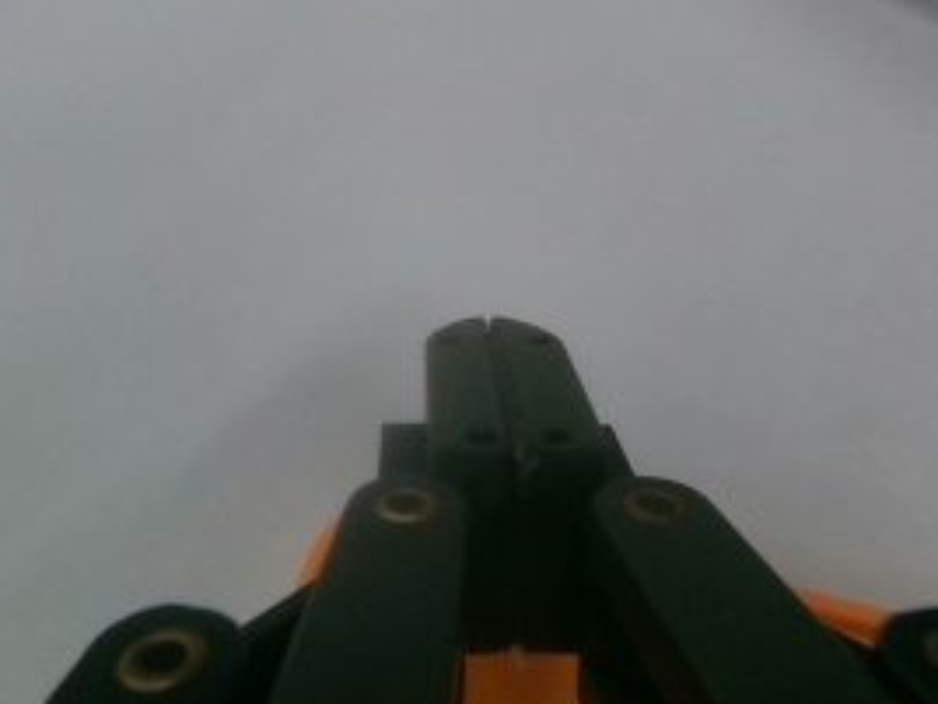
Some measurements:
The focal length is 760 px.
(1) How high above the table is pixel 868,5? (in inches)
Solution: approximately 0.0 inches
